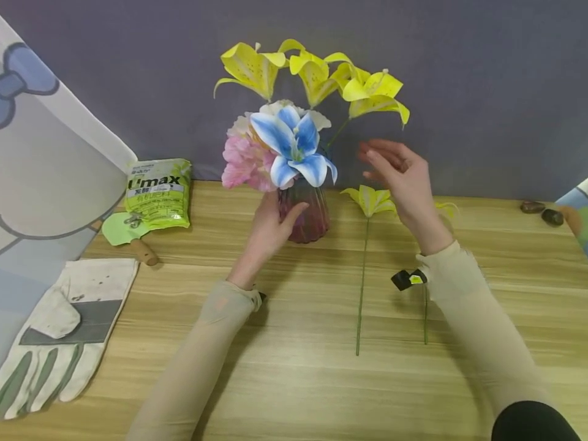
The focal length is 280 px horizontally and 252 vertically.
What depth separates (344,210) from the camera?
60.3cm

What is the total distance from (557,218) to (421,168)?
17.15 inches

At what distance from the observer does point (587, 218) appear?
0.51 metres

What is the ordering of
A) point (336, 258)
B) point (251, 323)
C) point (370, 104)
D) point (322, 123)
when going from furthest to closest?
point (336, 258) > point (251, 323) > point (322, 123) > point (370, 104)

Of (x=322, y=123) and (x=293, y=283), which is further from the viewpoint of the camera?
(x=293, y=283)

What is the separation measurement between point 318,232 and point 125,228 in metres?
0.39

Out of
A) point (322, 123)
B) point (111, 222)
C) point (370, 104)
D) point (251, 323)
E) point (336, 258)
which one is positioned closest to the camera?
point (370, 104)

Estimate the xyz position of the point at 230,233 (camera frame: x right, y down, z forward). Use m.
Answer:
(-0.131, 0.030, 0.601)

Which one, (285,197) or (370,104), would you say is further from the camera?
(285,197)

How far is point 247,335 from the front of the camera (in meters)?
0.47

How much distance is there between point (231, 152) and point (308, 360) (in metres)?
0.36

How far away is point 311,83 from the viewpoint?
0.36 metres

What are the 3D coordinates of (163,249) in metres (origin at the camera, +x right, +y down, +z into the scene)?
(-0.255, 0.063, 0.582)

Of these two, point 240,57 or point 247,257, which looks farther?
point 247,257

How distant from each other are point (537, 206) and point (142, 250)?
33.16 inches

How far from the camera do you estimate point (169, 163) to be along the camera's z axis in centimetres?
66.9

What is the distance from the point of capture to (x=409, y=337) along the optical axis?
0.44 m

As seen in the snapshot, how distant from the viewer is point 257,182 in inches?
14.77

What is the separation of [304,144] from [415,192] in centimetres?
16.1

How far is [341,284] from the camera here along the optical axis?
1.649ft

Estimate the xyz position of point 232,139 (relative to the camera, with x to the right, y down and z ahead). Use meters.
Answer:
(-0.077, -0.116, 0.367)

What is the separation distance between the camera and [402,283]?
0.39m

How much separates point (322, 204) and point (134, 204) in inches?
15.69
